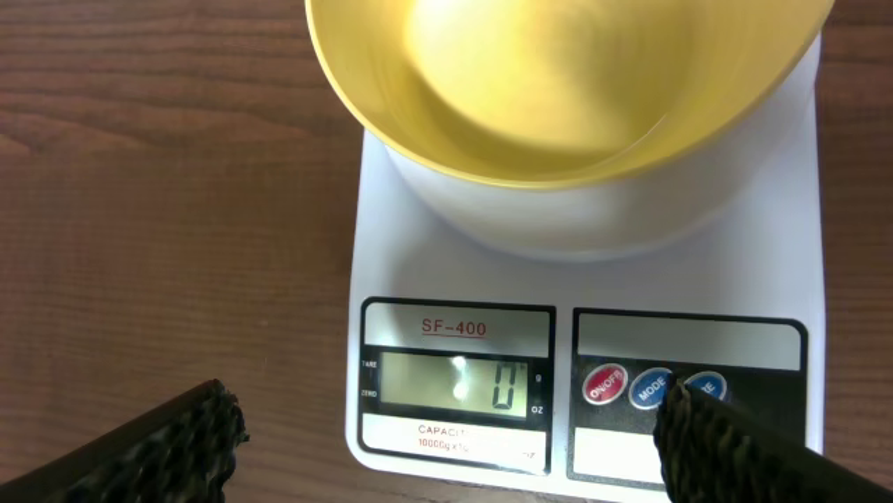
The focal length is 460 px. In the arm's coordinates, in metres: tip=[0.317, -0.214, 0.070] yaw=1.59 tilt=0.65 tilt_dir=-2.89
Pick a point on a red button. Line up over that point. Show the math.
Red button: pixel (606, 379)
Spot straight below the gripper: (479, 382)
Gap right in the picture ≈ 0.042 m
Gap up in the picture ≈ 0.002 m
Picture right, in the arm's axes = (cos(yaw), sin(yaw)) = (cos(1.59), sin(1.59)) = (-0.019, 1.000)
Picture up, in the arm's axes = (-sin(yaw), cos(yaw)) = (-1.000, -0.019)
Move = gap right * picture right + gap up * picture up = 0.042 * (-0.019, 1.000) + 0.002 * (-1.000, -0.019) = (-0.003, 0.042) m
Goal = tip + move = (0.317, -0.214) + (-0.003, 0.042) = (0.314, -0.172) m
Distance to move = sqrt((-0.003)^2 + 0.042^2) = 0.042 m
Lined up to begin with (within 0.02 m)? 0.042 >= 0.02, so no
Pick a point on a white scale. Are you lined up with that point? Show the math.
White scale: pixel (482, 323)
Spot straight below the gripper: (479, 382)
Gap right in the picture ≈ 0.001 m
Gap up in the picture ≈ 0.020 m
Picture right, in the arm's axes = (cos(yaw), sin(yaw)) = (cos(1.59), sin(1.59)) = (-0.019, 1.000)
Picture up, in the arm's axes = (-sin(yaw), cos(yaw)) = (-1.000, -0.019)
Move = gap right * picture right + gap up * picture up = 0.001 * (-0.019, 1.000) + 0.020 * (-1.000, -0.019) = (-0.020, 0.001) m
Goal = tip + move = (0.317, -0.214) + (-0.020, 0.001) = (0.297, -0.213) m
Distance to move = sqrt((-0.020)^2 + 0.001^2) = 0.02002 m
Lined up (within 0.02 m)? 0.02002 >= 0.02, so no
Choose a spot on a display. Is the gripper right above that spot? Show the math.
Display: pixel (456, 383)
Spot straight below the gripper: (479, 382)
Gap right in the picture ≈ -0.008 m
Gap up in the picture ≈ -0.001 m
Picture right, in the arm's axes = (cos(yaw), sin(yaw)) = (cos(1.59), sin(1.59)) = (-0.019, 1.000)
Picture up, in the arm's axes = (-sin(yaw), cos(yaw)) = (-1.000, -0.019)
Move = gap right * picture right + gap up * picture up = -0.008 * (-0.019, 1.000) + (-0.001) * (-1.000, -0.019) = (0.001, -0.008) m
Goal = tip + move = (0.317, -0.214) + (0.001, -0.008) = (0.318, -0.222) m
Distance to move = sqrt(0.001^2 + (-0.008)^2) = 0.008 m
Lined up (within 0.02 m)? 0.008 < 0.02, so yes
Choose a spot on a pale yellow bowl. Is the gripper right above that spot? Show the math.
Pale yellow bowl: pixel (525, 92)
Spot straight below the gripper: (479, 382)
Gap right in the picture ≈ 0.018 m
Gap up in the picture ≈ 0.091 m
Picture right, in the arm's axes = (cos(yaw), sin(yaw)) = (cos(1.59), sin(1.59)) = (-0.019, 1.000)
Picture up, in the arm's axes = (-sin(yaw), cos(yaw)) = (-1.000, -0.019)
Move = gap right * picture right + gap up * picture up = 0.018 * (-0.019, 1.000) + 0.091 * (-1.000, -0.019) = (-0.091, 0.016) m
Goal = tip + move = (0.317, -0.214) + (-0.091, 0.016) = (0.226, -0.198) m
Distance to move = sqrt((-0.091)^2 + 0.016^2) = 0.092 m
Lined up (within 0.02 m)? 0.092 >= 0.02, so no
